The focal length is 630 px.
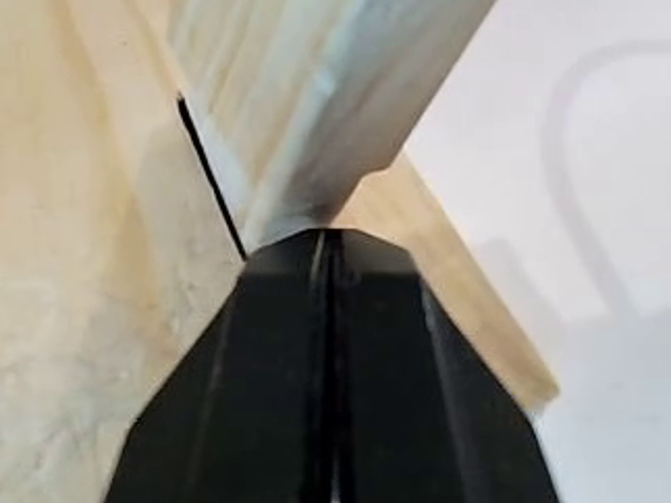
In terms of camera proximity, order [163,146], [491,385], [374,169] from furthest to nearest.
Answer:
1. [163,146]
2. [374,169]
3. [491,385]

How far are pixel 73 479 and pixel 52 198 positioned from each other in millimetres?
48

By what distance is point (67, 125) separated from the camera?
0.119 meters

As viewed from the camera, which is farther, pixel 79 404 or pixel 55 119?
pixel 55 119

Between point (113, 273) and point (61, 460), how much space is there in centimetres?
2.9

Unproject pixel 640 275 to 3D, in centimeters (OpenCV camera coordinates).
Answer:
(7.1, 0.5, 14.9)

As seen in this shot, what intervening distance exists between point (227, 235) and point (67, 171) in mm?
33

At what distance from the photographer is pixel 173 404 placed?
0.218ft

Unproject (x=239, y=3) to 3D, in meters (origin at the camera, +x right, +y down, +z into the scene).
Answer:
(-0.014, -0.035, 0.087)

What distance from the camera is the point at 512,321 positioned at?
112mm

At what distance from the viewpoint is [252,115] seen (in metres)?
0.090

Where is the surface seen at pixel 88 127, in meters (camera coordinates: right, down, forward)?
(-0.048, -0.024, 0.119)

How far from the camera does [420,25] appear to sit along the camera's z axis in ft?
0.229

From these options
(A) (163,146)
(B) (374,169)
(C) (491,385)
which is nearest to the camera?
(C) (491,385)

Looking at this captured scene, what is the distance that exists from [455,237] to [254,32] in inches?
2.13

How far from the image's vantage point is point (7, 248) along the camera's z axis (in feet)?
0.341

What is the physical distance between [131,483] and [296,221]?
4.6 cm

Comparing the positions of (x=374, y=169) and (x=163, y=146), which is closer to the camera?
(x=374, y=169)

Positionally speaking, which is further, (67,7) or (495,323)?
(67,7)

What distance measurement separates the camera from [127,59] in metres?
0.130

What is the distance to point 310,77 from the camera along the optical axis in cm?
7.6

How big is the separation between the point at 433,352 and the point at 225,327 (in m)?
0.023

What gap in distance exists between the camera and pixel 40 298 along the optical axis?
0.100 metres
